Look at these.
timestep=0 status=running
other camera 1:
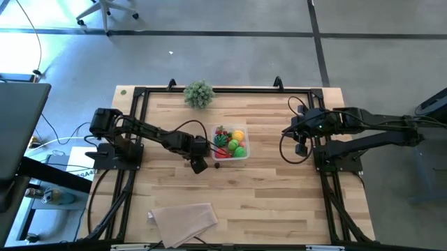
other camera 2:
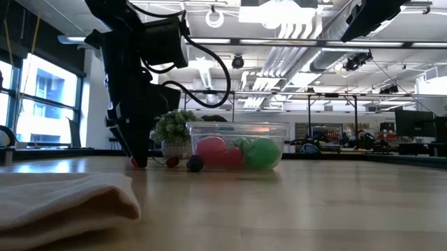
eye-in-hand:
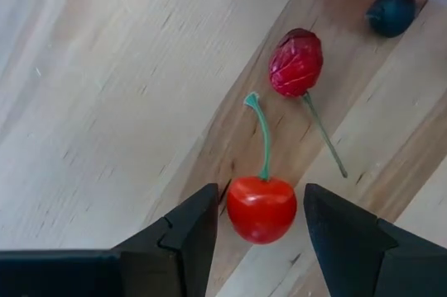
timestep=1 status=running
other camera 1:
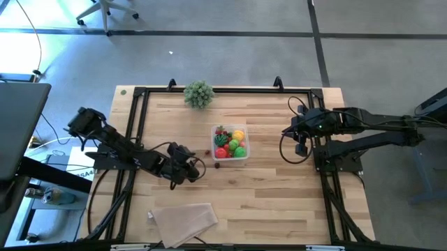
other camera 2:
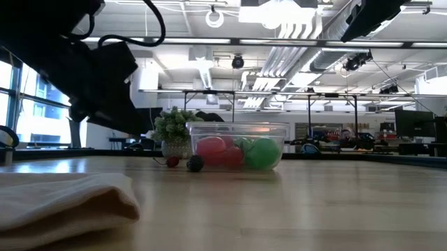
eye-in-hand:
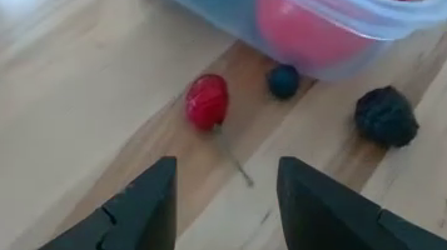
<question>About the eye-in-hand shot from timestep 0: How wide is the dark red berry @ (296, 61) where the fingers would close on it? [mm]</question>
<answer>Looks like 17 millimeters.</answer>
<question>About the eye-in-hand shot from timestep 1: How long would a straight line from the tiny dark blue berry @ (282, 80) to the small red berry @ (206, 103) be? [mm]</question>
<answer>~40 millimeters</answer>
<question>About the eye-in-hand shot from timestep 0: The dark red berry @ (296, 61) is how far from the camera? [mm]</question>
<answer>The dark red berry @ (296, 61) sits about 86 millimeters away.</answer>
